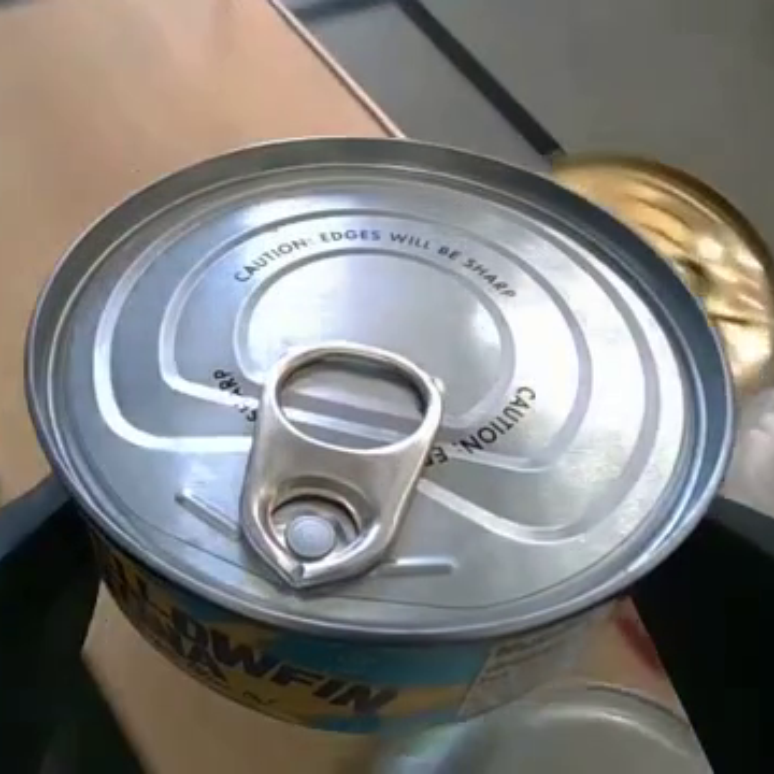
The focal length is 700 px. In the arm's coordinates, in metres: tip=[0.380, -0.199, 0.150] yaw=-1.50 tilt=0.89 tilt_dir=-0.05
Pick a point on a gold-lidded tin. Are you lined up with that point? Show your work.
Gold-lidded tin: at (689, 237)
Where the gripper would land, going straight down: (377, 507)
Error right in the image ≈ 0.115 m
Error up in the image ≈ 0.109 m
Image right, in the arm's axes = (cos(yaw), sin(yaw)) = (cos(-1.50), sin(-1.50)) = (0.071, -0.997)
Image up, in the arm's axes = (-sin(yaw), cos(yaw)) = (0.997, 0.071)
Move = error right * image right + error up * image up = 0.115 * (0.071, -0.997) + 0.109 * (0.997, 0.071) = (0.117, -0.107) m
Target = tip + move = (0.380, -0.199) + (0.117, -0.107) = (0.497, -0.306) m
Length of the move = sqrt(0.117^2 + (-0.107)^2) = 0.159 m
Lined up (within 0.02 m)? 0.159 >= 0.02, so no
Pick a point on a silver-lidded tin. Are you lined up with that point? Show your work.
Silver-lidded tin: at (381, 441)
Where the gripper would land, going straight down: (377, 507)
Error right in the image ≈ -0.006 m
Error up in the image ≈ -0.004 m
Image right, in the arm's axes = (cos(yaw), sin(yaw)) = (cos(-1.50), sin(-1.50)) = (0.071, -0.997)
Image up, in the arm's axes = (-sin(yaw), cos(yaw)) = (0.997, 0.071)
Move = error right * image right + error up * image up = -0.006 * (0.071, -0.997) + (-0.004) * (0.997, 0.071) = (-0.004, 0.006) m
Target = tip + move = (0.380, -0.199) + (-0.004, 0.006) = (0.376, -0.193) m
Length of the move = sqrt((-0.004)^2 + 0.006^2) = 0.007 m
Lined up (within 0.02 m)? 0.007 < 0.02, so yes
